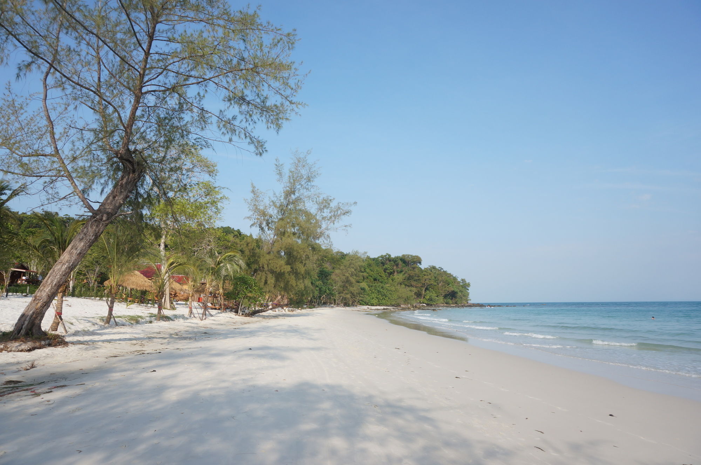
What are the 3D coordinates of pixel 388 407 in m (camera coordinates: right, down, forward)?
(0.47, 2.16, 4.40)

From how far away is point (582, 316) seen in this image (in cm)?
4350

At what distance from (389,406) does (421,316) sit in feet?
120

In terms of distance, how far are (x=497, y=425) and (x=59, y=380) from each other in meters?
5.62

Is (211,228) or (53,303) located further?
(211,228)

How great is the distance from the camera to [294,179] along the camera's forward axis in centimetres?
2442

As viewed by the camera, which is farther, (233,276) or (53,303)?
(233,276)

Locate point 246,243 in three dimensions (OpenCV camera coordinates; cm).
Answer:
(-625, 64, 2148)

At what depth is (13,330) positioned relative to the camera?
6.68 metres

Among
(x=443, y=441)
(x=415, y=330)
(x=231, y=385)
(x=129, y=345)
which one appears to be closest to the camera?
(x=443, y=441)

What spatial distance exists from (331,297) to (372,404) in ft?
175

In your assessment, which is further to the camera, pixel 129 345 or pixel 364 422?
pixel 129 345

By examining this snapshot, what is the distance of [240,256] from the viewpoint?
18578 millimetres

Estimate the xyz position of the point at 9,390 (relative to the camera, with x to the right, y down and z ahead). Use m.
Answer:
(-3.99, 1.85, 4.16)

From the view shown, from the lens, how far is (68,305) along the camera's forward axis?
13.3 meters

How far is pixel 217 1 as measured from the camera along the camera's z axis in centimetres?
713

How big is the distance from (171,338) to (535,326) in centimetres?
2404

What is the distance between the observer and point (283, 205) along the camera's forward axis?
23.8 metres

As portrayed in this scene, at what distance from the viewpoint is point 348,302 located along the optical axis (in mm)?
62750

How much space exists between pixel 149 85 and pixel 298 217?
15744 millimetres

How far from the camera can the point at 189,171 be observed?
9516 millimetres

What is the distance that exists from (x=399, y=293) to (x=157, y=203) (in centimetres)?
6535

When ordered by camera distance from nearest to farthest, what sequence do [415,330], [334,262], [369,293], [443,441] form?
[443,441]
[415,330]
[334,262]
[369,293]
